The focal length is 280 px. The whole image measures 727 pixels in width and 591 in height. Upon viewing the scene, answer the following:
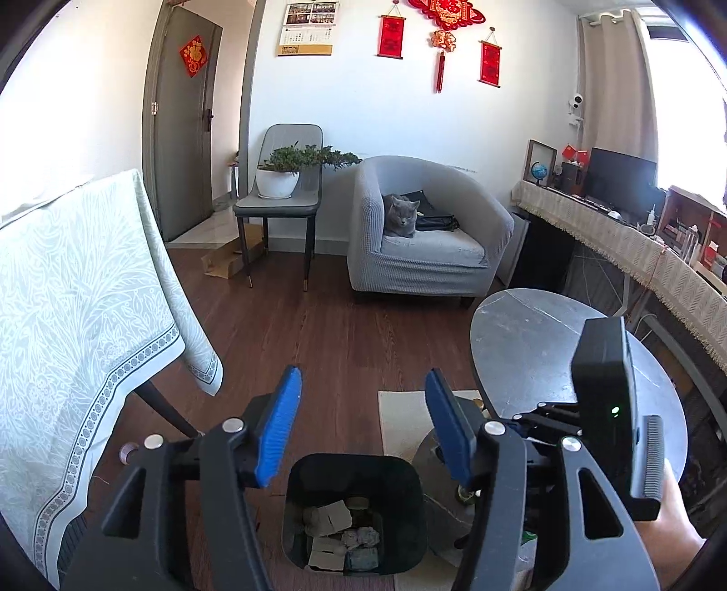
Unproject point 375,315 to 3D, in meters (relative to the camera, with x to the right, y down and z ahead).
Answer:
(0.069, 0.067, 1.281)

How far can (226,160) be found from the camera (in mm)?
2441

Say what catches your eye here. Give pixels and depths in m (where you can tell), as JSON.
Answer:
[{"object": "cat", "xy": [400, 218], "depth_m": 1.056}, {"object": "pale patterned cloth", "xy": [82, 318]}, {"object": "plant", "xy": [288, 158], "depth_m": 1.103}, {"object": "tape roll", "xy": [357, 503], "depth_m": 0.534}, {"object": "dark green bin", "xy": [359, 475], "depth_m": 0.479}, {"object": "round grey table", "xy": [536, 337], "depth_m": 0.369}]

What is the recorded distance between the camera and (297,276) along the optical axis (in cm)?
151.7

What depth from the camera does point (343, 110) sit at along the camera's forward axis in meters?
1.327

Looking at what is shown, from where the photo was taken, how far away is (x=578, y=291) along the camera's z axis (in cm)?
145.0

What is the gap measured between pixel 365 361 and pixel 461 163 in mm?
1321

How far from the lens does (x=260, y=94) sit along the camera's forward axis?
1239mm

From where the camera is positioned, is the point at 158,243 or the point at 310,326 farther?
the point at 310,326

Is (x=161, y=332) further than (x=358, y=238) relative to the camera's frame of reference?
No

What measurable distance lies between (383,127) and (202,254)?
142.3 centimetres

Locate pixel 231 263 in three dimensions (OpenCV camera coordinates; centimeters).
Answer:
(-71.2, -20.5, 141.8)

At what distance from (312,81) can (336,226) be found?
937mm

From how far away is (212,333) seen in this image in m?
1.054

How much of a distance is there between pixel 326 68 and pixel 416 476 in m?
1.830

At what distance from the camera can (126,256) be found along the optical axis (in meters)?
0.263

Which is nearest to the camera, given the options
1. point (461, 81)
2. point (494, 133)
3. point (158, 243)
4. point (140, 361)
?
point (140, 361)

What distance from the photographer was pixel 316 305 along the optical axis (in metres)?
1.307
